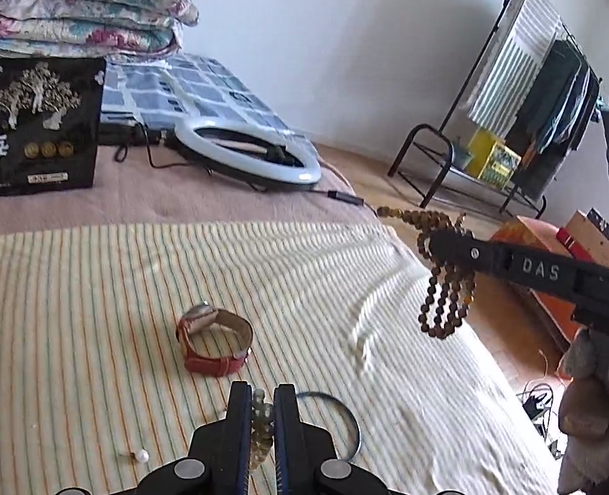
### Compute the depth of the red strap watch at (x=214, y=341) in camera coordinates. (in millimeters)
Approximately 295 mm

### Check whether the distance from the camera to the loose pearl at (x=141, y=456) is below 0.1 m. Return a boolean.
False

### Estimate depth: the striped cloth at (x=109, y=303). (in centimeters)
Approximately 27.7 cm

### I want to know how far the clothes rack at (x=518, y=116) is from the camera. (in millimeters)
Approximately 2042 mm

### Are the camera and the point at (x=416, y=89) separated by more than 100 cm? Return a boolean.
True

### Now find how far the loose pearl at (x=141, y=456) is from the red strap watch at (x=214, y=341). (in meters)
Approximately 0.119 m

